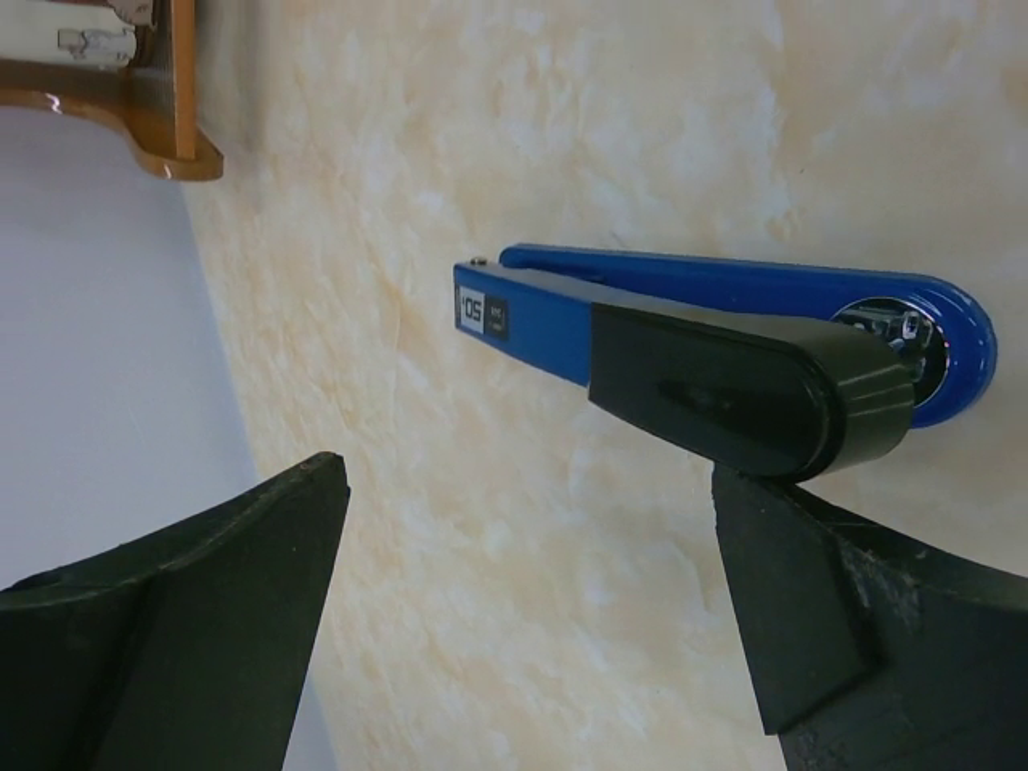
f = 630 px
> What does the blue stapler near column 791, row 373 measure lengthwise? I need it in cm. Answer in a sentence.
Based on the photo, the length of the blue stapler near column 791, row 373 is estimated at 12.3 centimetres.
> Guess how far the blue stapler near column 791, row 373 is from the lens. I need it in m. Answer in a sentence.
Looking through the camera, the blue stapler near column 791, row 373 is about 0.107 metres away.
